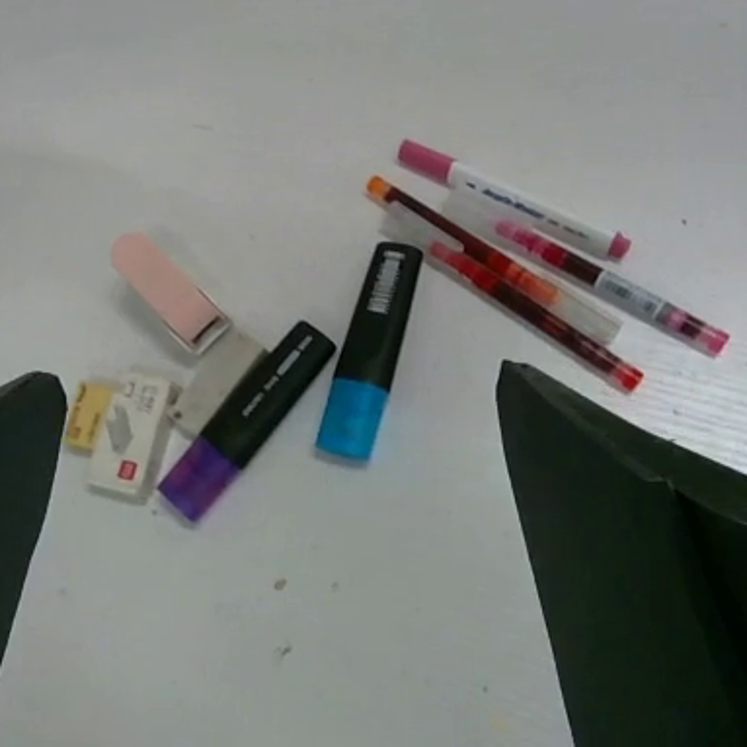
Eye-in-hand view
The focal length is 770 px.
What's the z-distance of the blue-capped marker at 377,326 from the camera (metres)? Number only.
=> 0.352
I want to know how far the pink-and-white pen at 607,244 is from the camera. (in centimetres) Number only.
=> 35.3
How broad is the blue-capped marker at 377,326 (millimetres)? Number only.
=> 25
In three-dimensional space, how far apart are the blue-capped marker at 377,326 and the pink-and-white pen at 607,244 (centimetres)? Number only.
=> 11.2
